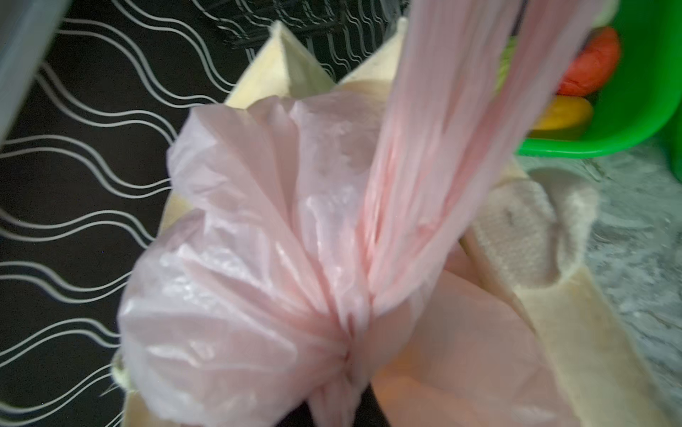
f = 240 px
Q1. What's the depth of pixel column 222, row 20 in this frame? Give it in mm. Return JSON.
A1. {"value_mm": 240}

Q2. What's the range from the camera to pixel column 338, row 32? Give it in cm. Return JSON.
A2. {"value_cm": 40.3}

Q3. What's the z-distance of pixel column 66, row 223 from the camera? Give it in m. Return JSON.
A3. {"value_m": 0.171}

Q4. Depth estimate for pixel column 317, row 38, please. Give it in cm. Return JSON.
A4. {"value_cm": 36.2}

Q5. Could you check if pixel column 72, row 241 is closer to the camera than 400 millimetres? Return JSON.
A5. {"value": true}

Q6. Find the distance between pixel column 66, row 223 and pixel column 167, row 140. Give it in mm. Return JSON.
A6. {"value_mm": 90}

